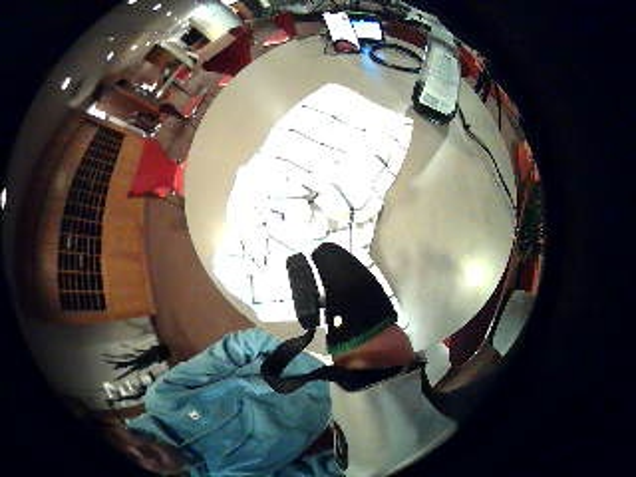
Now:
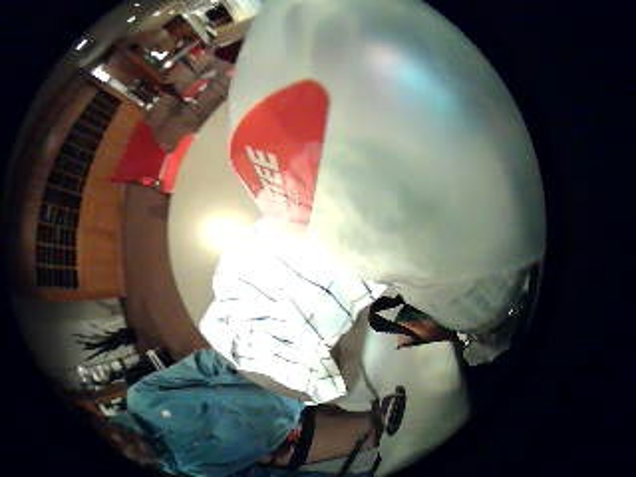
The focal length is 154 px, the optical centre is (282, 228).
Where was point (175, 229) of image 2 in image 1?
[190, 195]
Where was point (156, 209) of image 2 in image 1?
[177, 224]
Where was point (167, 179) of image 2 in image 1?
[182, 186]
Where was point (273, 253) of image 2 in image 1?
[278, 163]
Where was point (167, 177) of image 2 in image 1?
[182, 184]
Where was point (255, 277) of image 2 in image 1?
[264, 190]
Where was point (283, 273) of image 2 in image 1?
[291, 175]
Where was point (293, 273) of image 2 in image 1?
[301, 172]
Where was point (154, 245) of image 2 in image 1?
[178, 257]
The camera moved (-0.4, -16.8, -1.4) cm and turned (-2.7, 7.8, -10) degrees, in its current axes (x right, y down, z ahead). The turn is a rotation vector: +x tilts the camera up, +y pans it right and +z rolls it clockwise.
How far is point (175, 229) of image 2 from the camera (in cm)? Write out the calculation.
Same point in image 1: (190, 195)
Lens distortion: too large to triangulate
Depth ≈ 37.4 cm
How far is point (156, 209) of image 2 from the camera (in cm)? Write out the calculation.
Same point in image 1: (177, 224)
Lens distortion: too large to triangulate
Depth ≈ 158.4 cm
